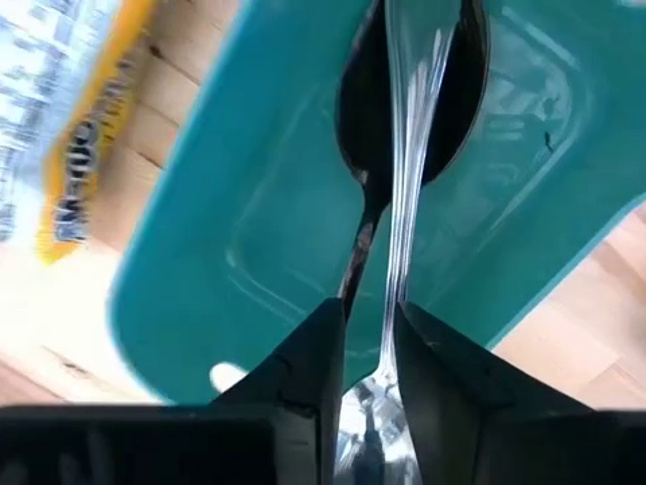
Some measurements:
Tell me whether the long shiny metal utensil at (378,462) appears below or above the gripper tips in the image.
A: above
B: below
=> B
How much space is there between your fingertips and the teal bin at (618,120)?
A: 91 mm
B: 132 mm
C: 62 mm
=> A
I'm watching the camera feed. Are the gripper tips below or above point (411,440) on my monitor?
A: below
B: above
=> B
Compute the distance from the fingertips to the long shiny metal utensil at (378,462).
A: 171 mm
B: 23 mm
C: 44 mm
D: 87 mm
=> C
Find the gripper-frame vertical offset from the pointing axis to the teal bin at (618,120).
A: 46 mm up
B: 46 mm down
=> A
